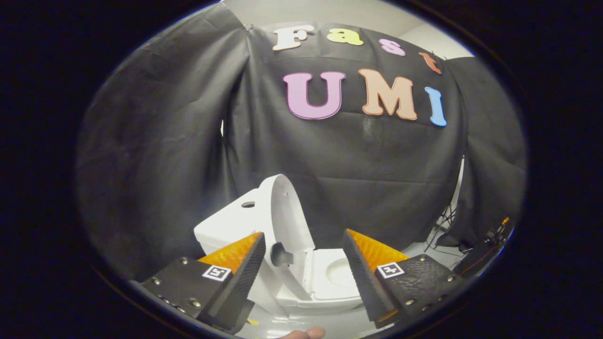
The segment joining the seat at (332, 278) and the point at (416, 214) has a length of 26.1 inches.
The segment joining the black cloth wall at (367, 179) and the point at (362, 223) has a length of 11.4 inches.
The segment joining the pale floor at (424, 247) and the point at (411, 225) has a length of 18.3 inches.
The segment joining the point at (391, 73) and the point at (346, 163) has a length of 26.8 inches.
